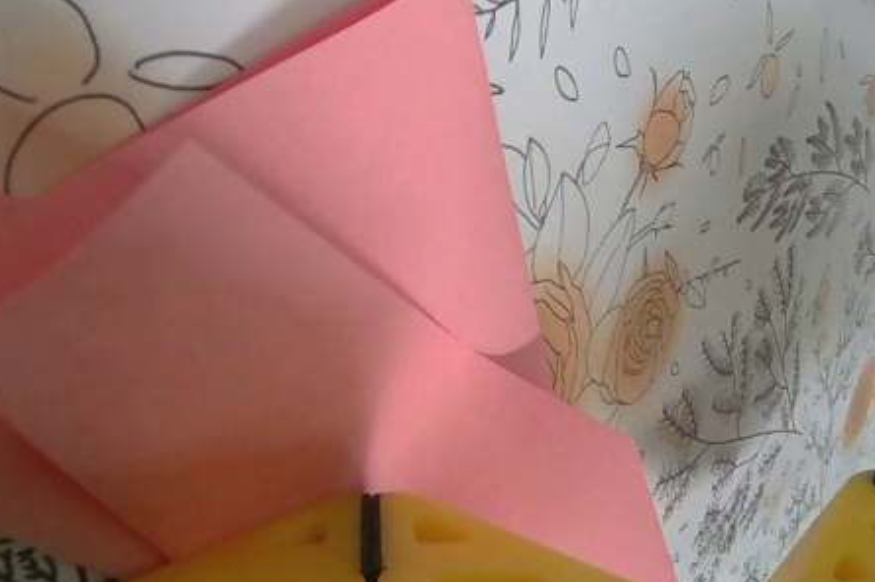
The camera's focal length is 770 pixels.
**What distance lies between the printed orange rose at (559,301) and the tips of the gripper in cm? Use a full sentence.**
The printed orange rose at (559,301) lies roughly 4.8 cm from the fingertips.

**Teleop check: in the wrist view, should I jog up or down to line up with the paper at (236,327), and how far in cm? Use a full sentence.**
Seen from the wrist camera, the paper at (236,327) sits off the gripper axis vertically, at 3.3 cm up.

**What's the left-right separation from the fingertips to the paper at (236,327) in cm? Use a full sentence.**
With respect to the gripper tips, the lateral displacement of the paper at (236,327) is 1.3 cm to the left.

